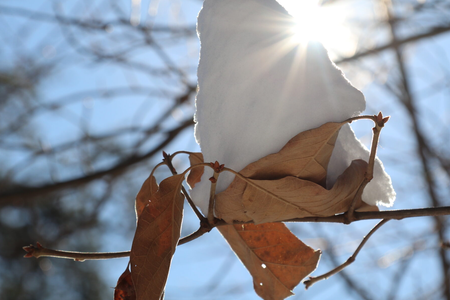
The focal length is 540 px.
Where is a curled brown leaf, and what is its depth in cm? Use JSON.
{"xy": [145, 273], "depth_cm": 26.3}
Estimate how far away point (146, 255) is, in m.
0.267
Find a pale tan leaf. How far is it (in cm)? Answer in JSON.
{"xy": [290, 198], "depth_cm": 27.3}
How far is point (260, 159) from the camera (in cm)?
27.2
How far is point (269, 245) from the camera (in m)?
0.315
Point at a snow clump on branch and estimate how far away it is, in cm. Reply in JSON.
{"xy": [268, 88], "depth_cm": 28.8}
